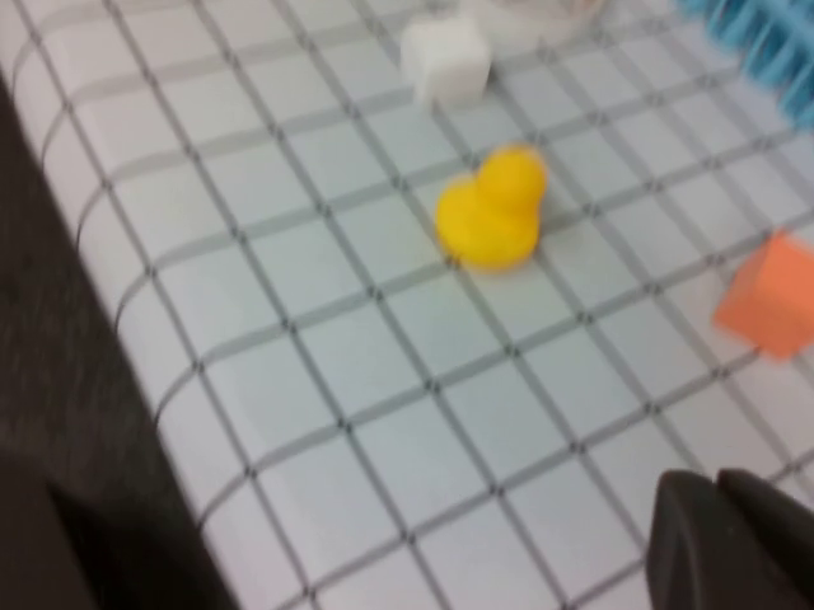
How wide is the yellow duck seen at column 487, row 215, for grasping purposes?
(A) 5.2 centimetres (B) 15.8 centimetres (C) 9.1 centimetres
A
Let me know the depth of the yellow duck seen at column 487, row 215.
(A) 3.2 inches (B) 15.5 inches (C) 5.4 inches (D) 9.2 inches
B
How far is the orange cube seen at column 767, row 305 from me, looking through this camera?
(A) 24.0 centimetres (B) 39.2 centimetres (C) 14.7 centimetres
B
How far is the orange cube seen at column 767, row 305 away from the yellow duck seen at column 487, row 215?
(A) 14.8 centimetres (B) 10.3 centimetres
A
